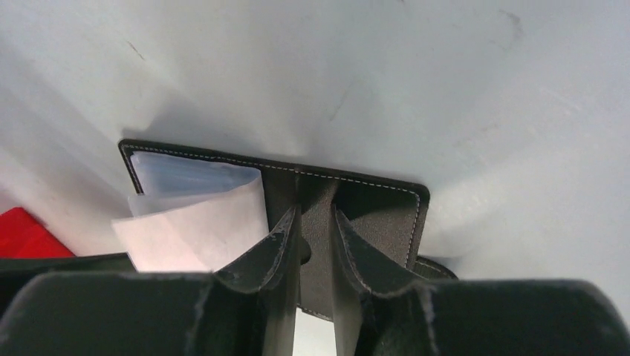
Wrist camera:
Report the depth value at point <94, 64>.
15.2 cm, roughly.
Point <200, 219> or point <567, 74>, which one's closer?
Point <567, 74> is closer to the camera.
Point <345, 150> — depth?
The camera is 13.3 cm from point <345, 150>.
